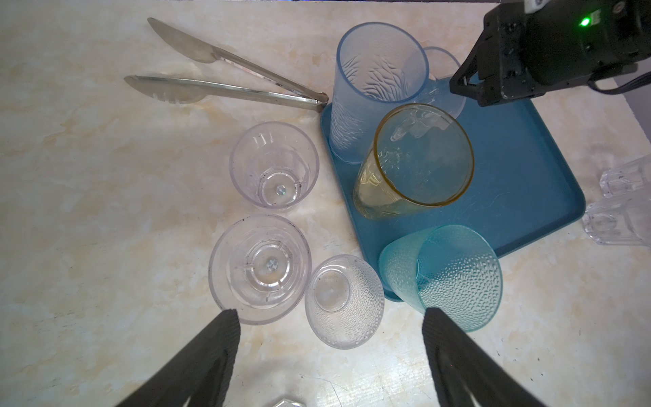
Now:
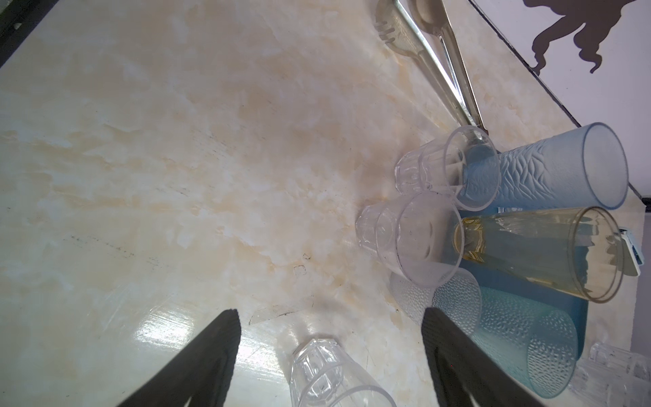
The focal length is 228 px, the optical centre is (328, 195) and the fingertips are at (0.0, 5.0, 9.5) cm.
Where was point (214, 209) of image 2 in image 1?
[93, 375]
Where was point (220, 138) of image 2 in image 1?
[65, 311]
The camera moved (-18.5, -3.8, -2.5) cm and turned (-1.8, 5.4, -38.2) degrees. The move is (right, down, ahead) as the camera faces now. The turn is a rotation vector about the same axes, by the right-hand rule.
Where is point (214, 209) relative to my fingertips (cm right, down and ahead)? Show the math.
In image 1: (93, 375)
Lens distortion: small
Corrected for the turn = (93, 375) rotated by (1.8, -5.4, 38.2) degrees = (-22, 176)
Disparity in x = -22 - 214 = -236 px
Pixels from centre = -22 - 328 = -350 px
Depth = (focal length * move right - pixels from centre * move ahead) / disparity = (228 * (-18.5) - (-350) * (-2.5)) / (-236) = (-4218 - 875) / (-236) = -5093 / (-236) = 21.6 cm
Right of the camera = (x - centre x) * depth / focal length = (214 - 328) * 21.6 / 228 = -10.8 cm
Down from the camera = (y - centre y) * depth / focal length = (209 - 195) * 21.6 / 228 = 1.3 cm
Offset = (right, down, depth) - fingertips = (-10.8, 1.3, 21.6) - (0.0, 5.0, 9.5) = (-10.8, -3.7, 12.1) cm
Between the fingers? no
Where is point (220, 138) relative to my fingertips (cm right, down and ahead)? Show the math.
In image 1: (65, 311)
Lens distortion: small
Corrected for the turn = (65, 311) rotated by (1.8, -5.4, 38.2) degrees = (-6, 99)
Disparity in x = -6 - 220 = -226 px
Pixels from centre = -6 - 328 = -334 px
Depth = (focal length * move right - pixels from centre * move ahead) / disparity = (228 * (-18.5) - (-334) * (-2.5)) / (-226) = (-4218 - 835) / (-226) = -5053 / (-226) = 22.4 cm
Right of the camera ~ -10.6 cm
Down from the camera ~ -5.2 cm
Offset = (right, down, depth) - fingertips = (-10.6, -5.2, 22.4) - (0.0, 5.0, 9.5) = (-10.6, -10.2, 12.9) cm
Between the fingers? no
